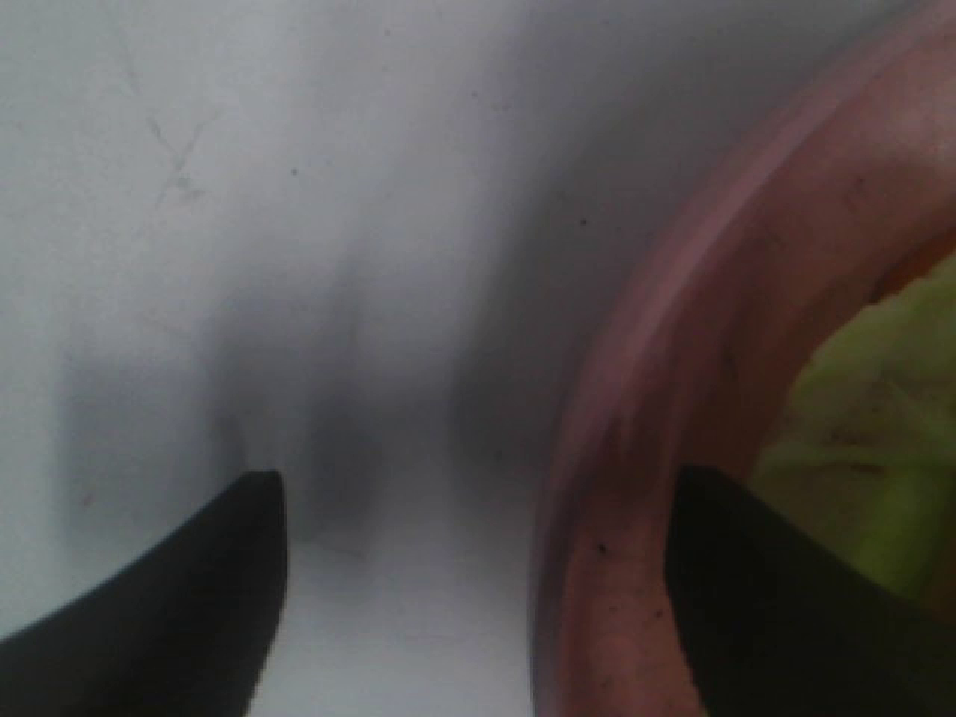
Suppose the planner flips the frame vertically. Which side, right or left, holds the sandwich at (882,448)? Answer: right
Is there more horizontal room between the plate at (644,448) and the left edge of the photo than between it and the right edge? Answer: yes
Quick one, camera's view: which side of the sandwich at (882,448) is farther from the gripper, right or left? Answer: right
